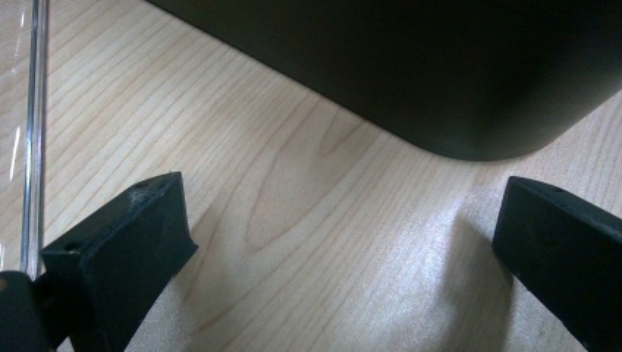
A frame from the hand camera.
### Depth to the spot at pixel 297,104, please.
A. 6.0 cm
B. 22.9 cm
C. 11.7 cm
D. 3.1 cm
C

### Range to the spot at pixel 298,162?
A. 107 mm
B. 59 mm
A

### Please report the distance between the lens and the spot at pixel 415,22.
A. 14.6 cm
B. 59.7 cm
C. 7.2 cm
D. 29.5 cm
C

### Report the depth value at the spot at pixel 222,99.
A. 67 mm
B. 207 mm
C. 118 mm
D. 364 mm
C

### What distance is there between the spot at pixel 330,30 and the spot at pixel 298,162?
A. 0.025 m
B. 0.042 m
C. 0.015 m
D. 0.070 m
B

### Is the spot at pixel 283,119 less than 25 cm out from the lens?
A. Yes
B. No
A

